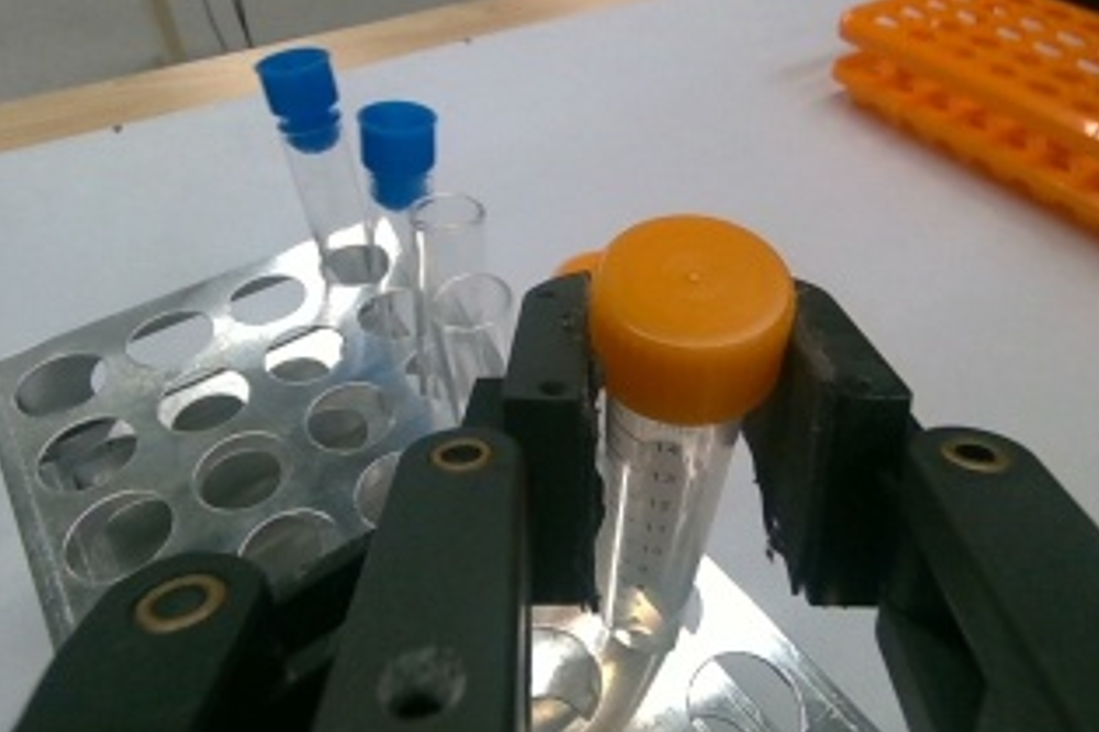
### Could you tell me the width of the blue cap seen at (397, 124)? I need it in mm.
Approximately 14 millimetres.

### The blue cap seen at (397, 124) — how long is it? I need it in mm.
Approximately 22 millimetres.

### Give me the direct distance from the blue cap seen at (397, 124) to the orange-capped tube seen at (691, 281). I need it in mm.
Approximately 88 millimetres.

